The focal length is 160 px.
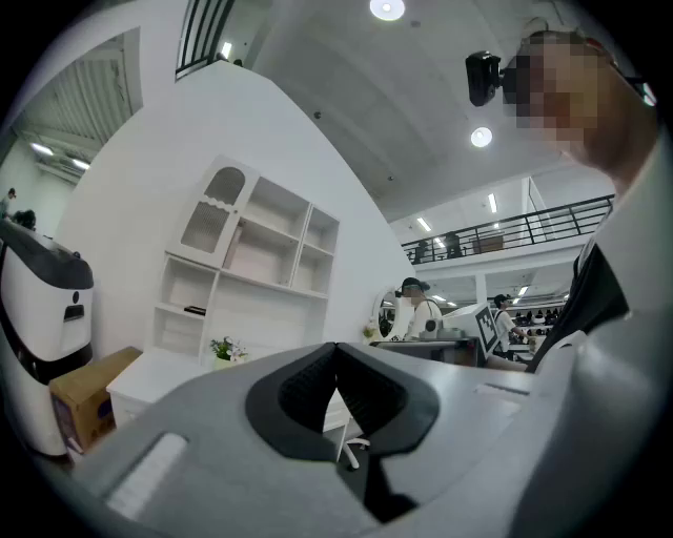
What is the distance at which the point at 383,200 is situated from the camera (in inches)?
221.42

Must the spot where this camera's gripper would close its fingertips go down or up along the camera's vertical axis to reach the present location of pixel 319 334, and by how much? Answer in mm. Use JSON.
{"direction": "down", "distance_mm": 427}

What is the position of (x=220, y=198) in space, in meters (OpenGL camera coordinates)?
(-0.643, 0.380, -0.729)

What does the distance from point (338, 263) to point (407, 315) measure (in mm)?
1515

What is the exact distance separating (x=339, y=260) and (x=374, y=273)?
579 millimetres

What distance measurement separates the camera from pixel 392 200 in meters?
5.59

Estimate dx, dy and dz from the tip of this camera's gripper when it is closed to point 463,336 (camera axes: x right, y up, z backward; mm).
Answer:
(157, -39, -55)

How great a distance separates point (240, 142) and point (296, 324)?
5.224ft

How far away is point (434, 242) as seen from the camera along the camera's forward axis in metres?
4.46

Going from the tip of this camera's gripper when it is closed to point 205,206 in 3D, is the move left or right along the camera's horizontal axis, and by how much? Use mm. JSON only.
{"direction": "left", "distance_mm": 705}

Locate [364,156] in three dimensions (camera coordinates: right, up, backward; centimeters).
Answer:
(90.2, 354.6, -446.9)

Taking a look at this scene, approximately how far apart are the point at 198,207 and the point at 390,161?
17.842ft

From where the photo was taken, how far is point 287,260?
3.583 ft

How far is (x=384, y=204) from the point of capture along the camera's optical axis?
18.606 feet

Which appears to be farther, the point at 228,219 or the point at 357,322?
the point at 357,322

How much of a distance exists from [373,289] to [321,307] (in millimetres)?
884

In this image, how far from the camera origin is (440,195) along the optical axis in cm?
453.8

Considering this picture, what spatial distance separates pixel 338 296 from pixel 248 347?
0.85 m

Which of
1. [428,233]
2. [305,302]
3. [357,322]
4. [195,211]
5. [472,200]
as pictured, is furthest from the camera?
[428,233]

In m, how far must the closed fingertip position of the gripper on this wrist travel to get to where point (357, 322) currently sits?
1.57

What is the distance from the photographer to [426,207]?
4945 millimetres

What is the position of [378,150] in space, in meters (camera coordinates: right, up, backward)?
(1.290, 3.578, -4.200)

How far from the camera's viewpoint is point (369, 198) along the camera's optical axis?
209.2 centimetres

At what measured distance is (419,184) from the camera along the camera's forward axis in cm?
468.4

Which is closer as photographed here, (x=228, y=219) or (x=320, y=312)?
(x=228, y=219)

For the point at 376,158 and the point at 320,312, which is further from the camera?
the point at 376,158

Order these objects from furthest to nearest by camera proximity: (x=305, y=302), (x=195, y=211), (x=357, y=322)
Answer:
(x=357, y=322), (x=305, y=302), (x=195, y=211)
